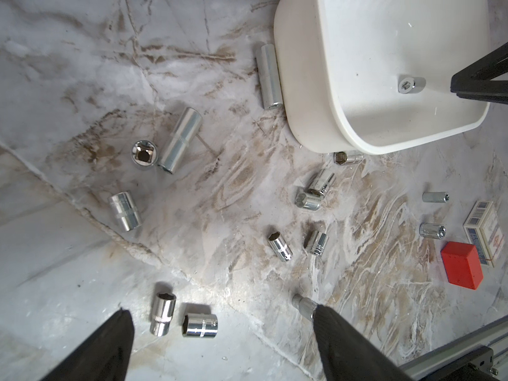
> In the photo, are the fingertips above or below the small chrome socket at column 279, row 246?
below
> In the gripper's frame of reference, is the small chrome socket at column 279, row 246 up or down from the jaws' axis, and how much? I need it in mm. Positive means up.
-38
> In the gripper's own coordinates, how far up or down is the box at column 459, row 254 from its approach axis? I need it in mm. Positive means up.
-118
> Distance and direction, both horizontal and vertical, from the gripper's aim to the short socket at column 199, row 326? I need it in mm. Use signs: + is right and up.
(-19, -69)
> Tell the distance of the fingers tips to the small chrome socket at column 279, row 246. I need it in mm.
113
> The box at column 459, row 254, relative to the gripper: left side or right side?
right
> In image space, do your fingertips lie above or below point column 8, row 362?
above
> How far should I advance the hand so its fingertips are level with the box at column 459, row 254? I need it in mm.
177
